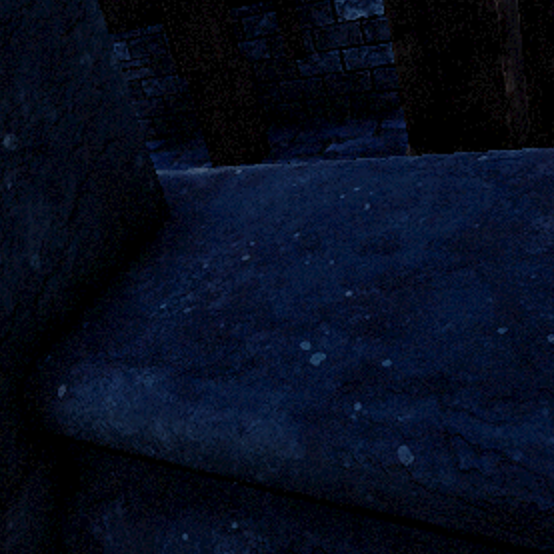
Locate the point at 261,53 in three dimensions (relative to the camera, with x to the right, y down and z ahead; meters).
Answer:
(-0.13, -1.79, 4.93)

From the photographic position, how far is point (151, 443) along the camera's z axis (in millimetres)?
1199

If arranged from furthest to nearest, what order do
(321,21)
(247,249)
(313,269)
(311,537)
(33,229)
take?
1. (321,21)
2. (247,249)
3. (313,269)
4. (33,229)
5. (311,537)

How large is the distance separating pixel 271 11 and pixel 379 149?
1.39 meters

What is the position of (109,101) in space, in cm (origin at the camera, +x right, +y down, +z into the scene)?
(-42, -44, 150)

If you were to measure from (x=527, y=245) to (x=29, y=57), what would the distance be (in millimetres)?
1073

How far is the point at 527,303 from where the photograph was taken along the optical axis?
1.18 m

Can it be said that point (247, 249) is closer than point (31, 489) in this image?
No

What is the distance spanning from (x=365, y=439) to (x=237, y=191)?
0.95 meters

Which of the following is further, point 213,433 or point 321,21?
point 321,21

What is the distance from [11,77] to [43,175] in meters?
0.22

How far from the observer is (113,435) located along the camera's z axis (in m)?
1.24

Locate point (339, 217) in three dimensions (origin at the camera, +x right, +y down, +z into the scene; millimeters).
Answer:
(141, -152, 1562)

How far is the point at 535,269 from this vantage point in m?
1.25

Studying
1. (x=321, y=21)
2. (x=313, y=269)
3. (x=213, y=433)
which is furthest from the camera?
(x=321, y=21)

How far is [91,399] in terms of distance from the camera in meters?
1.24

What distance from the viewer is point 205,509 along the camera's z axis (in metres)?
1.30

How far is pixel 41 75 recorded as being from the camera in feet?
4.22

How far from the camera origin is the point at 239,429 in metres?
1.11

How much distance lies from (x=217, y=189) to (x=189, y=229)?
8.8 inches

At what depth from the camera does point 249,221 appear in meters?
1.65

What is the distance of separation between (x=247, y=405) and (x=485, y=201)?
727mm

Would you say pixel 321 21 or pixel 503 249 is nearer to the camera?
pixel 503 249
